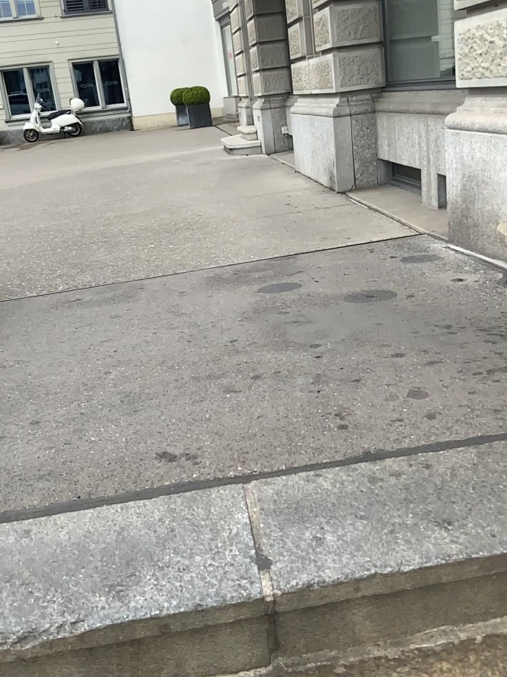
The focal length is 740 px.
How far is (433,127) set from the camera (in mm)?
4125

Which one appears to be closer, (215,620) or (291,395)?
(215,620)

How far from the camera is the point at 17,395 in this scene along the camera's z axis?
215 centimetres

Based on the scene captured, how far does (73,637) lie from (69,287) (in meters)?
2.74

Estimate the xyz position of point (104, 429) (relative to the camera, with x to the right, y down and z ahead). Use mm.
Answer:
(-365, 223, 1816)

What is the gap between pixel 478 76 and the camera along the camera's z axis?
294 centimetres

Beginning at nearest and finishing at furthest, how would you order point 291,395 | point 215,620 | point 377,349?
point 215,620 → point 291,395 → point 377,349

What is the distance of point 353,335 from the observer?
2303 mm

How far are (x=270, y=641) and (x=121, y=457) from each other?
0.58 m

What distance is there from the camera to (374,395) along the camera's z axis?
1.82 meters

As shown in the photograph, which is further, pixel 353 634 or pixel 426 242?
pixel 426 242

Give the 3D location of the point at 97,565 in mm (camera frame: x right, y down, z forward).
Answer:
(-264, 382, 1261)

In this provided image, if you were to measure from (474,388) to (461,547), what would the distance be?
66 centimetres

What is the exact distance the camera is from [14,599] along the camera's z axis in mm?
1199

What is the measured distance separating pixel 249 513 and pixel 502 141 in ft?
6.73

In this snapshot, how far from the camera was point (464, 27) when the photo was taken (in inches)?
120

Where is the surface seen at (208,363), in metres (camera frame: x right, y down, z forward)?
(-0.14, 0.08, 2.22)

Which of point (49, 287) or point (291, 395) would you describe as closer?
point (291, 395)

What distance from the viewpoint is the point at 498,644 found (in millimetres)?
1209

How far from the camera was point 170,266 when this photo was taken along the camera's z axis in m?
3.87

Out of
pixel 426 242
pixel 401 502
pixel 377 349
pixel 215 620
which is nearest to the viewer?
pixel 215 620

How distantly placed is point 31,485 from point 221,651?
58cm

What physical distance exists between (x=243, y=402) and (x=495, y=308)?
39.3 inches
